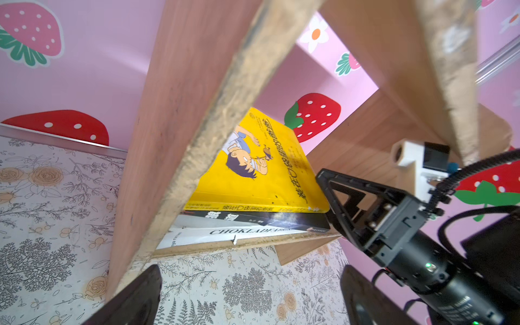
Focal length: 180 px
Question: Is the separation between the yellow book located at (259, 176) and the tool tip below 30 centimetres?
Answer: Yes.

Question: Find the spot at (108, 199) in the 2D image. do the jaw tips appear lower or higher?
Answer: The jaw tips are lower in the 2D image.

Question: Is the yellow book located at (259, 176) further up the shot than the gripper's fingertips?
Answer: Yes.

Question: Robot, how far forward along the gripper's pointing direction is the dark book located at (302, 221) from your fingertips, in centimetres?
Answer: 10.5 centimetres ahead.

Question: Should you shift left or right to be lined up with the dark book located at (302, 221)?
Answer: Right, judging by the image.

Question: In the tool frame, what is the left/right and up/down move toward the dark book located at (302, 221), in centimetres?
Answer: The gripper should go 6.1 centimetres to the right and 5.9 centimetres down.

